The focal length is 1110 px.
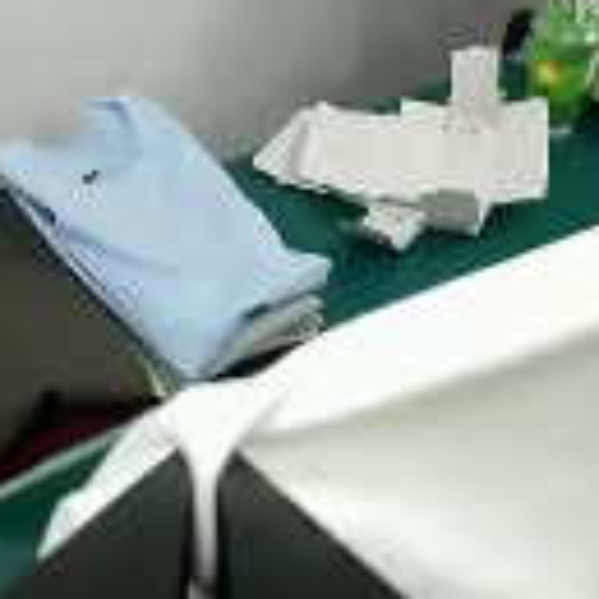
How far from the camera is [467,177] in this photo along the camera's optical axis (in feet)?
3.79

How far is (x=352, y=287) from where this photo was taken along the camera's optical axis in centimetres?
106.9

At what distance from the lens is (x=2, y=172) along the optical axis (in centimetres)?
101.9

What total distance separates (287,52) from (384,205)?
299 mm

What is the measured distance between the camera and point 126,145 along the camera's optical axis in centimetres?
104.6

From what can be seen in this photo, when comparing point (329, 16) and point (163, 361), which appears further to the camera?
point (329, 16)

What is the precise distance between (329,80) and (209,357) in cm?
61.6

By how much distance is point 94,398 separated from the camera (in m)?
0.86

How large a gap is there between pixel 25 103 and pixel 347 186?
0.35 metres

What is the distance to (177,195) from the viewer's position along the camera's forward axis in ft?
3.31

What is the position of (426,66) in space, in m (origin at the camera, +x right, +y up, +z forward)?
(0.172, 0.317, 1.522)

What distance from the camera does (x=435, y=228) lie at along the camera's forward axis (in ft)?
3.75

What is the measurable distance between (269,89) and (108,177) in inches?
14.98

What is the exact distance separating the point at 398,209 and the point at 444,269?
8.5 cm

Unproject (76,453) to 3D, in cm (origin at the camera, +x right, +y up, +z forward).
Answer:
(-17.7, -12.3, 86.9)

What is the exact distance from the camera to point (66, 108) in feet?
3.83

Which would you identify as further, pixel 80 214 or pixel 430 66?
pixel 430 66

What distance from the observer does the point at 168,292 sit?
932mm

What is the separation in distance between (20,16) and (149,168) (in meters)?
0.21

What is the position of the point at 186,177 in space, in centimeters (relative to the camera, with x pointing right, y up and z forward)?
(-10.5, 11.3, 102.3)
